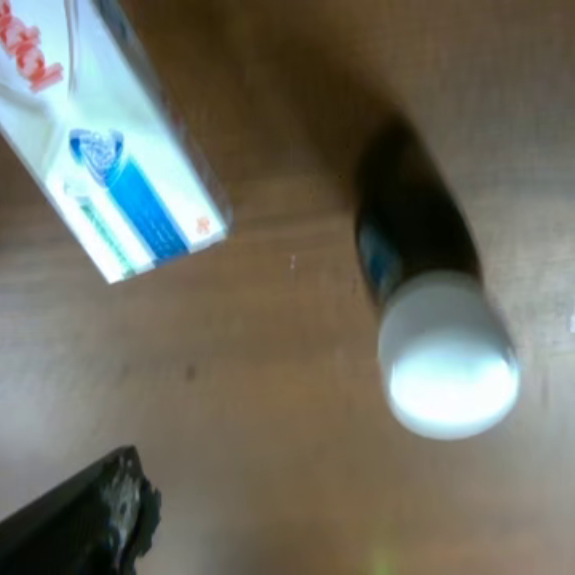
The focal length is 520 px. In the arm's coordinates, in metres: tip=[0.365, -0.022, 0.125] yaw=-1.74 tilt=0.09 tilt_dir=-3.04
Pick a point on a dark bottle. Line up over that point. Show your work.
Dark bottle: pixel (449, 364)
Where the gripper would land: (337, 211)
Offset right in the image ≈ 0.021 m
Offset up in the image ≈ 0.011 m, ignoring height (the point only appears below the landing spot because of the viewpoint)
Image right, in the arm's axes = (cos(yaw), sin(yaw)) = (cos(-1.74), sin(-1.74)) = (-0.168, -0.986)
Image up, in the arm's axes = (-sin(yaw), cos(yaw)) = (0.986, -0.168)
Move = offset right × image right + offset up × image up = 0.021 × (-0.168, -0.986) + 0.011 × (0.986, -0.168) = (0.007, -0.023) m
Goal = tip + move = (0.365, -0.022) + (0.007, -0.023) = (0.372, -0.045) m
Length of the move = √(0.007² + (-0.023)²) = 0.024 m
Lined up to begin with (within 0.02 m)? 0.024 ≥ 0.02, so no
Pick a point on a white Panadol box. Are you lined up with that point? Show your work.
White Panadol box: pixel (45, 55)
Where the gripper would land: (337, 211)
Offset right in the image ≈ -0.087 m
Offset up in the image ≈ 0.061 m
Image right, in the arm's axes = (cos(yaw), sin(yaw)) = (cos(-1.74), sin(-1.74)) = (-0.168, -0.986)
Image up, in the arm's axes = (-sin(yaw), cos(yaw)) = (0.986, -0.168)
Move = offset right × image right + offset up × image up = -0.087 × (-0.168, -0.986) + 0.061 × (0.986, -0.168) = (0.075, 0.076) m
Goal = tip + move = (0.365, -0.022) + (0.075, 0.076) = (0.440, 0.054) m
Length of the move = √(0.075² + 0.076²) = 0.107 m
Lined up (within 0.02 m)? 0.107 ≥ 0.02, so no
